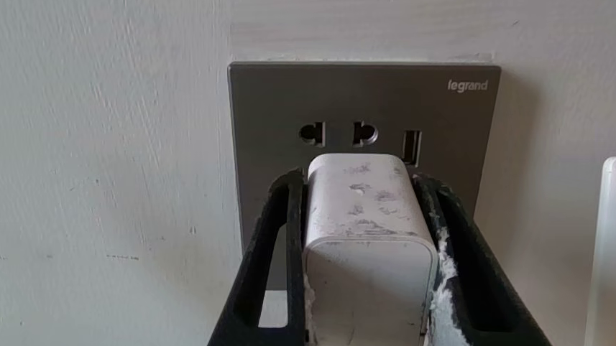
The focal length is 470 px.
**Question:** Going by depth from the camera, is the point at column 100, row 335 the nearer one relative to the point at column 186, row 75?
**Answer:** No.

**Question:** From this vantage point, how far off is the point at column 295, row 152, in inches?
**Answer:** 6.3

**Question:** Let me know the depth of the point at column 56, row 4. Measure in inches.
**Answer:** 5.9

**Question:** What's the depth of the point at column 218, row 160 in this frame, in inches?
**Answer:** 6.6

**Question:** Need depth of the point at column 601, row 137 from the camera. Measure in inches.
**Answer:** 6.4

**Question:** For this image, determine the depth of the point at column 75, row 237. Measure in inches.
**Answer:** 7.1

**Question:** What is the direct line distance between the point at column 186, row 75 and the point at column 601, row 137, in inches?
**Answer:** 5.7

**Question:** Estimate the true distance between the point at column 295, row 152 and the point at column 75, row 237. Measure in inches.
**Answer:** 3.7

